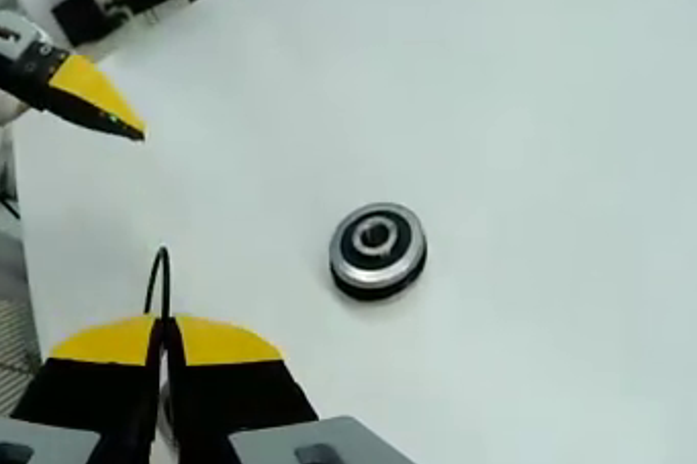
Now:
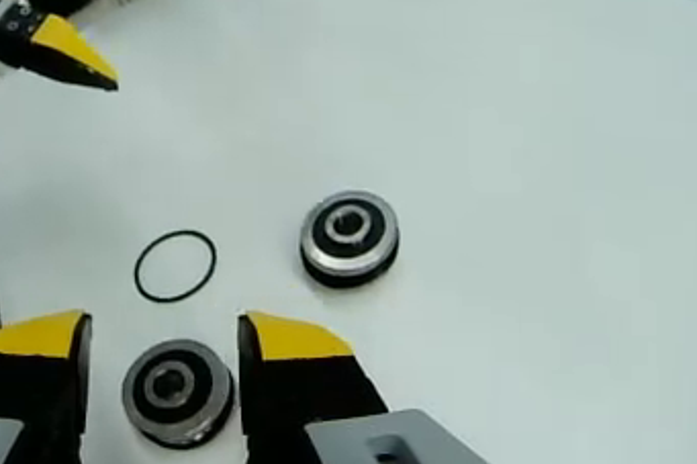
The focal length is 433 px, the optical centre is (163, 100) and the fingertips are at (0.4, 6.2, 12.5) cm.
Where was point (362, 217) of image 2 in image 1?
[389, 228]
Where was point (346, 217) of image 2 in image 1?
[373, 229]
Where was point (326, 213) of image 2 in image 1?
[353, 226]
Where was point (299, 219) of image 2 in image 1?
[328, 234]
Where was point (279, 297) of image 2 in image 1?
[304, 312]
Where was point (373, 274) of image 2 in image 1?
[401, 285]
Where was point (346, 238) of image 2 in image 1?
[373, 250]
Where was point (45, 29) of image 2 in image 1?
[66, 71]
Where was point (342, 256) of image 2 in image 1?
[370, 268]
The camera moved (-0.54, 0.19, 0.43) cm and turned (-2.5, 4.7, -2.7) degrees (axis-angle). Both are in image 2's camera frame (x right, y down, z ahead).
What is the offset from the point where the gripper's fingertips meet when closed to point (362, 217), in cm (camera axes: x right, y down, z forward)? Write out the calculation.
In image 1: (389, 228)
Lens distortion: too large to triangulate
Estimated depth ≈ 16.0 cm
Right of the camera ≈ 8.2 cm
Down from the camera ≈ 4.8 cm
Offset = (right, down, depth) − fingertips = (8.2, 4.8, 16.0) − (0.4, 6.2, 12.5) = (7.8, -1.4, 3.5) cm
Between the fingers? no
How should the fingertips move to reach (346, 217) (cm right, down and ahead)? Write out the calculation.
In image 1: (373, 229)
Lens distortion: too large to triangulate
Estimated depth ≈ 16.4 cm
Right of the camera ≈ 7.6 cm
Down from the camera ≈ 4.9 cm
Offset = (right, down, depth) − fingertips = (7.6, 4.9, 16.4) − (0.4, 6.2, 12.5) = (7.2, -1.3, 3.9) cm
Between the fingers? no
